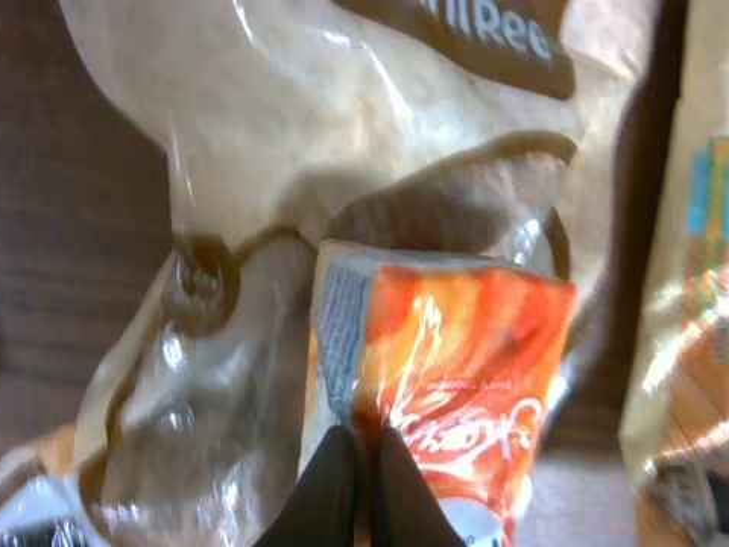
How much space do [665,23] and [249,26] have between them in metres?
0.122

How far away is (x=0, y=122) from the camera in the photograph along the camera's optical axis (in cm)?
11.5

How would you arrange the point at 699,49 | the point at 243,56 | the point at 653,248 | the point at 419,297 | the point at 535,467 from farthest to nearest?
the point at 535,467
the point at 653,248
the point at 699,49
the point at 243,56
the point at 419,297

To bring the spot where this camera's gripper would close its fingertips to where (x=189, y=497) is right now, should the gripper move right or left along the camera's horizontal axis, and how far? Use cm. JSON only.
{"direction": "left", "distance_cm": 4.6}

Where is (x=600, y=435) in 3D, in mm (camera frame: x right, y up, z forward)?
(87, -59, 181)

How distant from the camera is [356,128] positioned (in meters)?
0.112

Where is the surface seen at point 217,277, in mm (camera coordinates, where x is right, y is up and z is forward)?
(-39, -1, 131)

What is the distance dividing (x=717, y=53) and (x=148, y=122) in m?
0.150

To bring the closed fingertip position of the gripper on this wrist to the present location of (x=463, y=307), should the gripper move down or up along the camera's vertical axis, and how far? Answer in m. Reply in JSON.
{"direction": "up", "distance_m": 0.028}

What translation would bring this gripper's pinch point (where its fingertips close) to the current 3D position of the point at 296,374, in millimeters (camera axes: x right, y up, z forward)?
(-17, 8, 33)

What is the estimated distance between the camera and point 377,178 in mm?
117

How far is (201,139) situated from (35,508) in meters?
0.108

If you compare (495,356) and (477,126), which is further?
(477,126)

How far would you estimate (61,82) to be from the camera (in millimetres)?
116

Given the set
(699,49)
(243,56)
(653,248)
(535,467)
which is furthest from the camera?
(535,467)

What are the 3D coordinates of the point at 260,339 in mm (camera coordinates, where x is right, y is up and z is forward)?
(-27, -17, 130)

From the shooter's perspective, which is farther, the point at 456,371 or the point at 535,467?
the point at 535,467

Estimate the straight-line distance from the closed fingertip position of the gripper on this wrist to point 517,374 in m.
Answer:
0.034

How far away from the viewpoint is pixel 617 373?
175mm

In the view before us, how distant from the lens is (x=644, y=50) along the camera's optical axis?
14.5cm

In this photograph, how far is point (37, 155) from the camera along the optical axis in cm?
11.8

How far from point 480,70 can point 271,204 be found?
0.059 metres

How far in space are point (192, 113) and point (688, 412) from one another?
17.2 centimetres

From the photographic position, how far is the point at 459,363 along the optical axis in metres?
0.089

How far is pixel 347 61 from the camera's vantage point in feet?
0.353

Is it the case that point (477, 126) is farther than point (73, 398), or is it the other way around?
point (73, 398)

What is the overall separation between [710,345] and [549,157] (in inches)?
3.36
